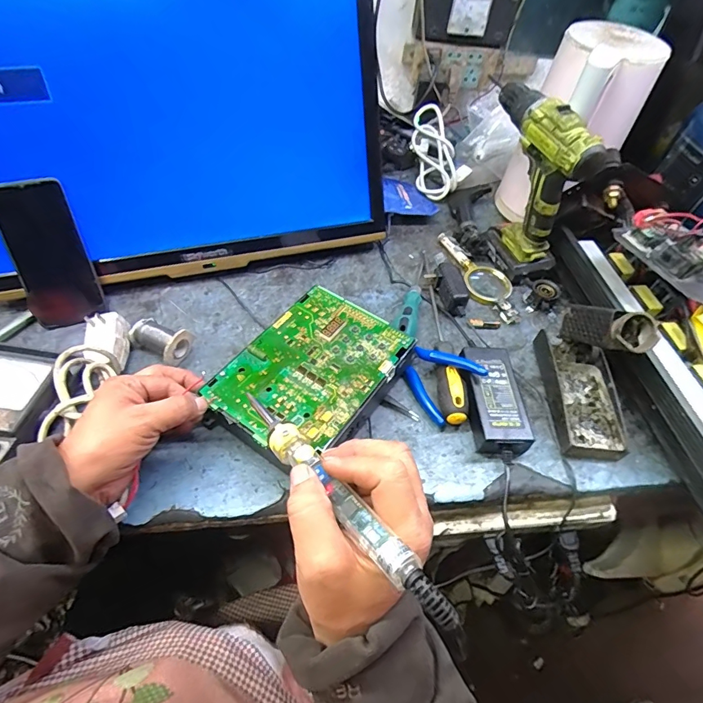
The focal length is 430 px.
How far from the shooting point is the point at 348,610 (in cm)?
25.8

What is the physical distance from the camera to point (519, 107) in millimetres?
569

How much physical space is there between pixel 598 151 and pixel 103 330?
60.5 cm

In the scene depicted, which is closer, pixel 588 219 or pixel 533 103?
pixel 533 103

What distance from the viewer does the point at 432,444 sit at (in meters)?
0.483

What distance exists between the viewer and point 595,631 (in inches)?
44.47

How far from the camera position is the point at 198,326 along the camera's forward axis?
555mm

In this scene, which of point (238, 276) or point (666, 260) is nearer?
point (666, 260)

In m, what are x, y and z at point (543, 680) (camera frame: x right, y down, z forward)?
(0.464, 0.794, 1.045)

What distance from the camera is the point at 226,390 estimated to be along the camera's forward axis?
17.44 inches

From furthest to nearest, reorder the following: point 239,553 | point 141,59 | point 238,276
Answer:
point 239,553 > point 238,276 > point 141,59

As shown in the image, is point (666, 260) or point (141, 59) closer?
point (141, 59)

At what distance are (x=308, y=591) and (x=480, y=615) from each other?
1068 millimetres

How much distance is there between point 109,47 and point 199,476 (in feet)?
1.337

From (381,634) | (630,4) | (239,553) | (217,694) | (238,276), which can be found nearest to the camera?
(381,634)

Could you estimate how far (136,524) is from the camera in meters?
0.405

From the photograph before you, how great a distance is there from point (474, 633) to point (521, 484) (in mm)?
819

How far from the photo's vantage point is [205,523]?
16.55 inches

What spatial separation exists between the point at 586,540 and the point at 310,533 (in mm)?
1235

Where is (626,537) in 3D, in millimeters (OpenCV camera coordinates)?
(725, 490, 1141)

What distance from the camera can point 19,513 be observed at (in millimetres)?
319

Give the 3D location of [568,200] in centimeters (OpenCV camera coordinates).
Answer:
(31.3, -21.8, 62.7)

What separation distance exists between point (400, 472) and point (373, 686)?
129 millimetres
